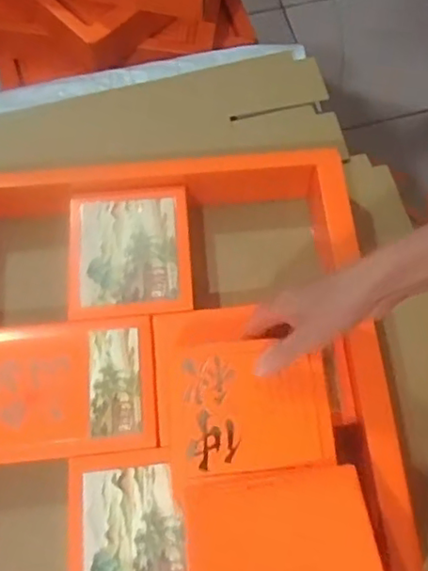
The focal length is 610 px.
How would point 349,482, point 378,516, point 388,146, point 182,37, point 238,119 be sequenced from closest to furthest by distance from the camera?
point 349,482 < point 378,516 < point 238,119 < point 182,37 < point 388,146

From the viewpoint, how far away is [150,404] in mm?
534

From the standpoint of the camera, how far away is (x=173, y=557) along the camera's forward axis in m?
0.500

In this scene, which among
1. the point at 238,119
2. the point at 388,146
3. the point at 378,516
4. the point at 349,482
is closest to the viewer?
the point at 349,482

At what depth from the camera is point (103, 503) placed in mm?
510

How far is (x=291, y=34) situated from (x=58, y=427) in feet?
4.510

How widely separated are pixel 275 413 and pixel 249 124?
1.131 feet

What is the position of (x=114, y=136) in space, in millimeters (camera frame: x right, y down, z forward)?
(-112, -171, 678)

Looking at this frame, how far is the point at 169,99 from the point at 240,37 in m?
0.342

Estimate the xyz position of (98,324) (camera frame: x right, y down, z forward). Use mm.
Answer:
(-103, 31, 557)

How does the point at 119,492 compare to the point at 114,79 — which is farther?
the point at 114,79

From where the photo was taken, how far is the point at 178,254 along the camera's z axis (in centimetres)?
57.2

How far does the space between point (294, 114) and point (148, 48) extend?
0.967 feet

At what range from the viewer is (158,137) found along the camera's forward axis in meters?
0.680

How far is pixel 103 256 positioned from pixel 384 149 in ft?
3.601

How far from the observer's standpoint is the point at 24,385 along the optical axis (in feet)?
1.799

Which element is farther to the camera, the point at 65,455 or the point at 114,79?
the point at 114,79

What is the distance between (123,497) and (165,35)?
62.9cm

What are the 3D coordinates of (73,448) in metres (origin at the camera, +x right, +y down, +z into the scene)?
(-0.115, 0.132, 0.528)

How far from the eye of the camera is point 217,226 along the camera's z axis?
0.635 m

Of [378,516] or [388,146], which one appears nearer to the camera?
[378,516]

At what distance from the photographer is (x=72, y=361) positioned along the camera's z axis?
21.80 inches

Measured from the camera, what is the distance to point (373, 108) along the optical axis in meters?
1.481
